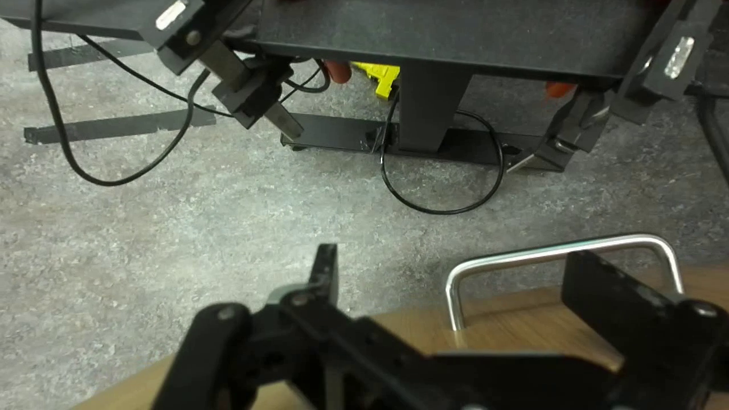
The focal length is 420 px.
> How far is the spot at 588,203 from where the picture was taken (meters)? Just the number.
0.921
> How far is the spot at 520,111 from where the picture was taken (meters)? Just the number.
0.942
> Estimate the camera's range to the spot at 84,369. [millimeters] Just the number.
1032
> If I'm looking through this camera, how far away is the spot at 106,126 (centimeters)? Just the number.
107.2
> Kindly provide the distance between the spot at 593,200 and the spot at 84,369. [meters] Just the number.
1.271
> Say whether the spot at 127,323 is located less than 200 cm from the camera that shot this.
yes
